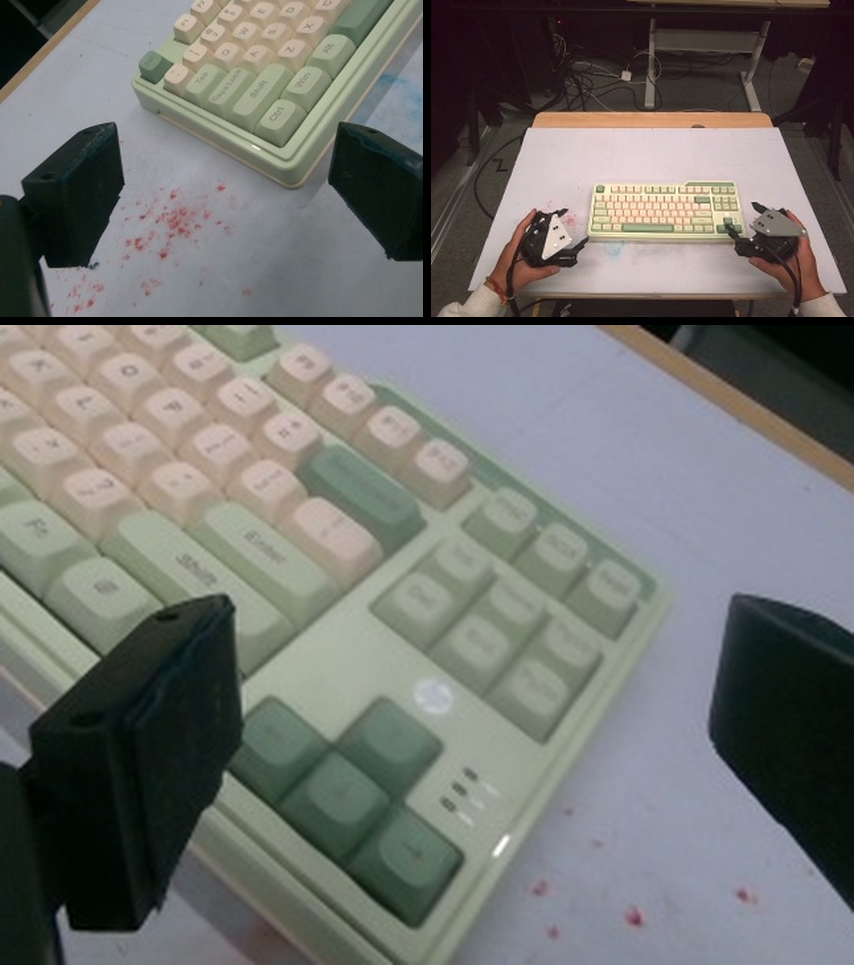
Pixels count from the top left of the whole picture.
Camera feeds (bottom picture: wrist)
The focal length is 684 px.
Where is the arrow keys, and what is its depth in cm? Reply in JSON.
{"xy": [346, 790], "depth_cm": 14.4}
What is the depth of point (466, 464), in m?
0.212
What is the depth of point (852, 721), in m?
0.077
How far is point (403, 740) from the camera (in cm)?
15.5
